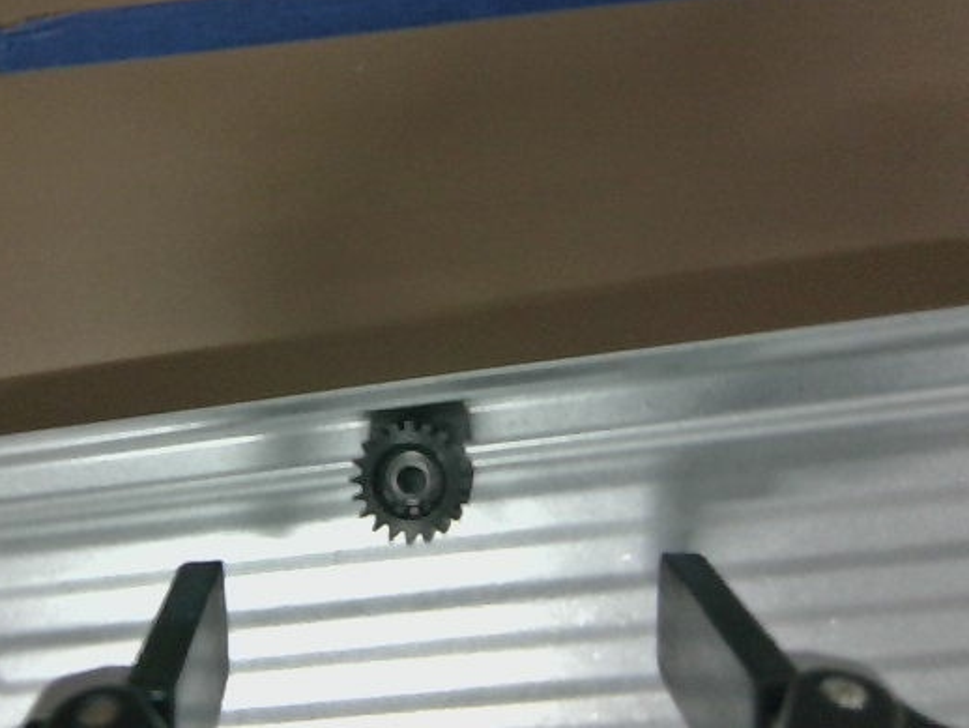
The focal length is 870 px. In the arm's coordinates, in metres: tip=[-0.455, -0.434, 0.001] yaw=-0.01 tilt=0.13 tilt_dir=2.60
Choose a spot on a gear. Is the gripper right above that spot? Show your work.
Gear: at (414, 476)
Going straight down, the gripper lands at: (439, 580)
Gap right in the picture ≈ -0.003 m
Gap up in the picture ≈ 0.022 m
Picture right, in the arm's axes = (cos(yaw), sin(yaw)) = (cos(-0.01), sin(-0.01)) = (1.000, -0.010)
Picture up, in the arm's axes = (-sin(yaw), cos(yaw)) = (0.010, 1.000)
Move = gap right * picture right + gap up * picture up = -0.003 * (1.000, -0.010) + 0.022 * (0.010, 1.000) = (-0.003, 0.022) m
Goal = tip + move = (-0.455, -0.434) + (-0.003, 0.022) = (-0.458, -0.412) m
Distance to move = sqrt((-0.003)^2 + 0.022^2) = 0.022 m
Lined up (within 0.02 m)? 0.022 >= 0.02, so no
